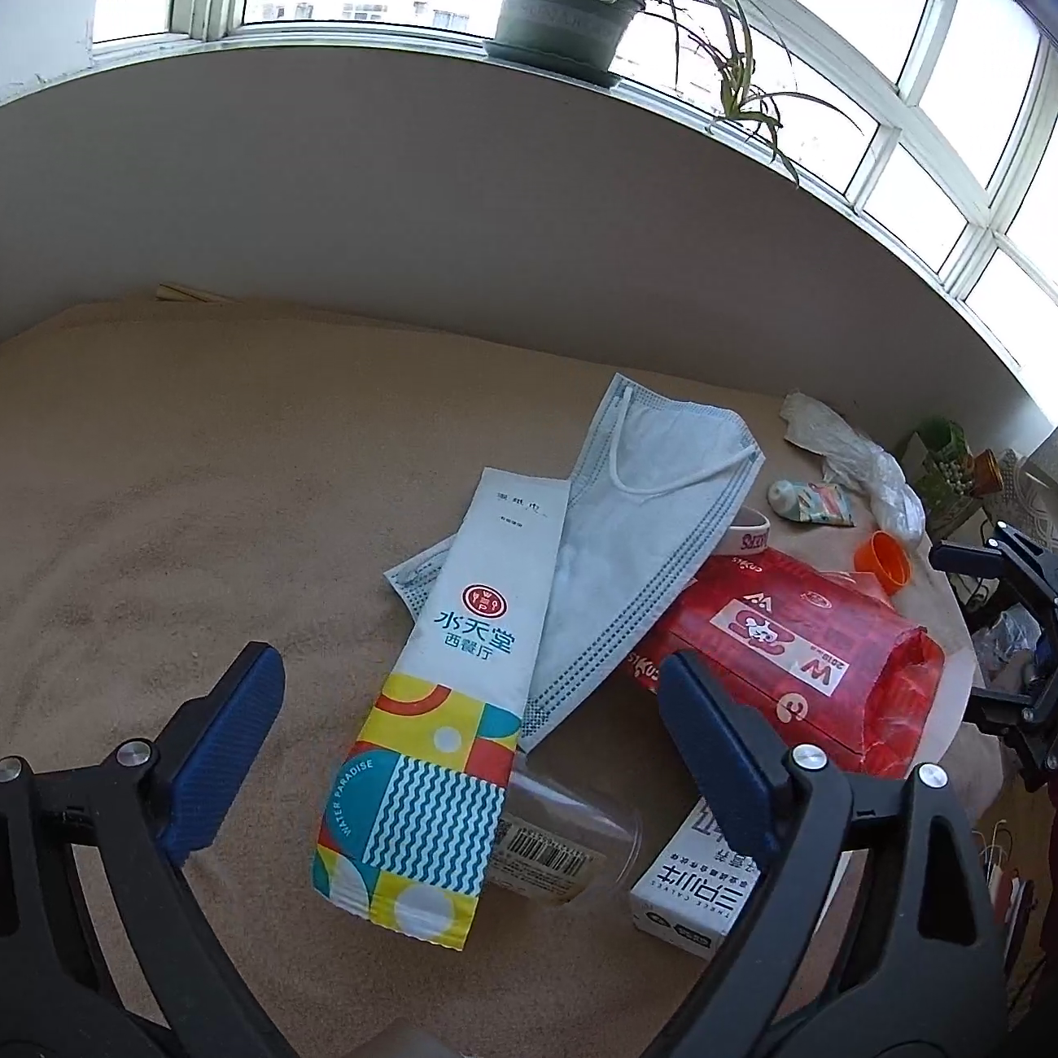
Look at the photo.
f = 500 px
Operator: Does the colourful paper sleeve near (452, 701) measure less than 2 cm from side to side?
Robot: no
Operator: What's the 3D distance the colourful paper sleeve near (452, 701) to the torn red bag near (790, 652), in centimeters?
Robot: ~11.6 cm
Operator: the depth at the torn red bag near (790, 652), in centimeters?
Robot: ~14.2 cm
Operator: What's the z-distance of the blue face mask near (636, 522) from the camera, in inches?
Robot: ~7.7 in
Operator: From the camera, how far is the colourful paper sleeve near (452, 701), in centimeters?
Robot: ~13.1 cm
